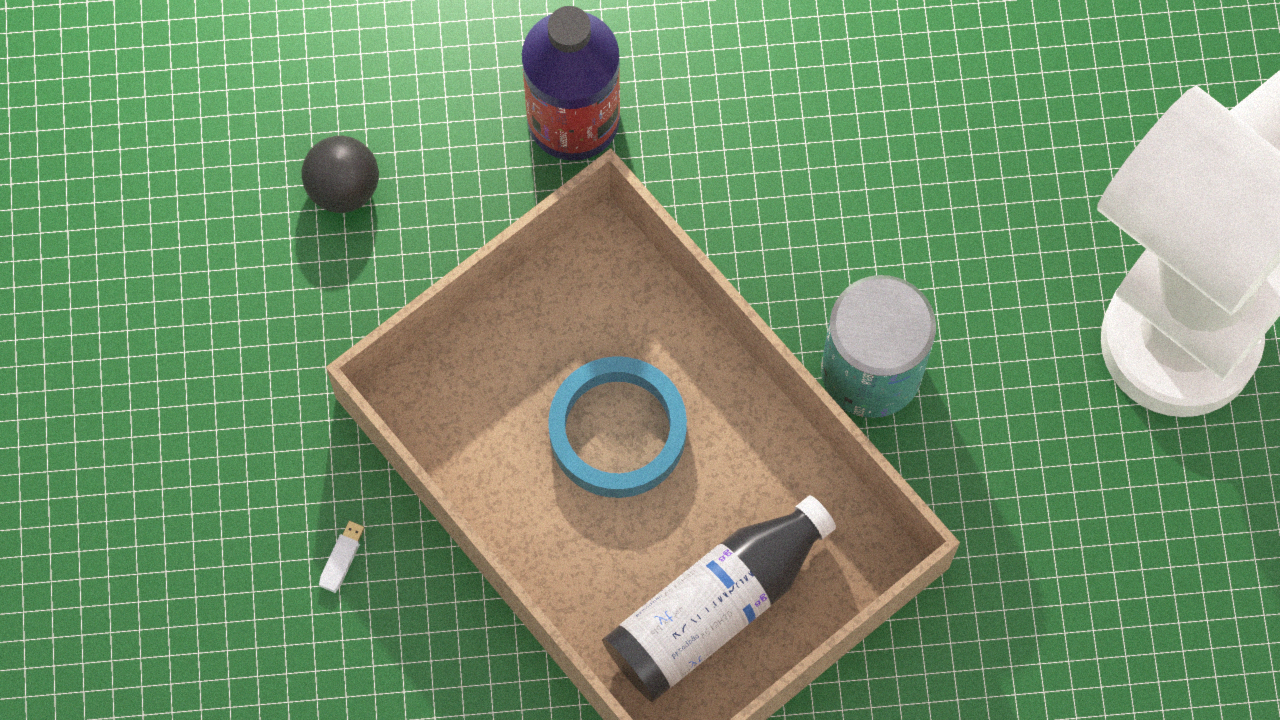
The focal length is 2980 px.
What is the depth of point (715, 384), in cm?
216.7
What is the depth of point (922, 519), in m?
2.073
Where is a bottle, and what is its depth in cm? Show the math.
Location: (715, 599)
Opposite edges: (623, 673), (824, 509)
Size in pixels = √((824 - 623)² + (673 - 509)²) = 259 px
Actual size ≈ 18.4 cm
Distance from the camera = focal length · actual size / size in pixels = 2980 · 18.4 / 259 = 211.7 cm
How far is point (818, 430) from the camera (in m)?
2.153
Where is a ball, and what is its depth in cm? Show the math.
Location: (340, 174)
Opposite edges: (301, 174), (378, 174)
Size in pixels = 378 - 301 = 77 px
Actual size ≈ 5.6 cm
Distance from the camera = focal length · actual size / size in pixels = 2980 · 5.6 / 77 = 216.7 cm
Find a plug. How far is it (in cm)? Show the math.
Location: (341, 557)
Opposite edges: (327, 588), (357, 524)
Size in pixels = √((357 - 327)² + (588 - 524)²) = 71 px
Actual size ≈ 5.1 cm
Distance from the camera = focal length · actual size / size in pixels = 2980 · 5.1 / 71 = 214.1 cm
